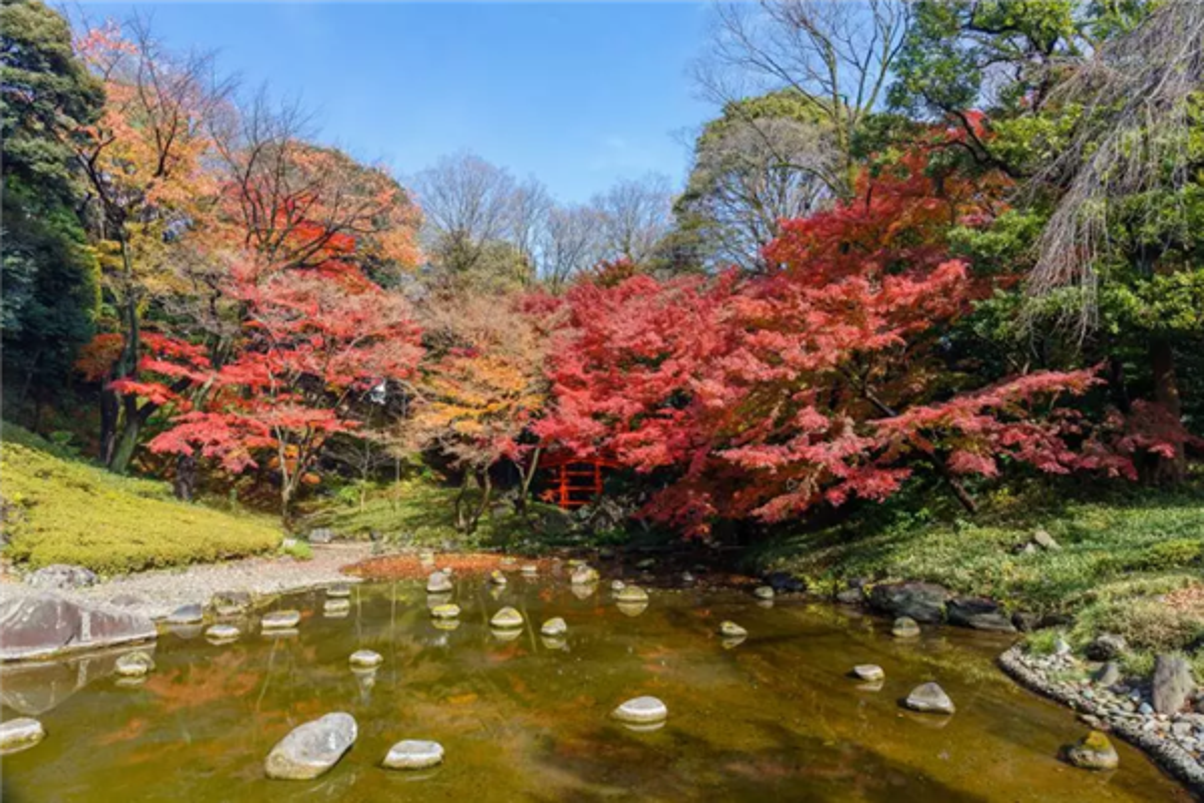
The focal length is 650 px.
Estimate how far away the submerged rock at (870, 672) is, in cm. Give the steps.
Edge pixels: (850, 673), (885, 673)
Actual span ~ 37.8 cm
Apparent span = 885 - 850 = 35 px
Distance = focal length * actual span / apparent span = 650 * 37.8 / 35 = 702.0 cm
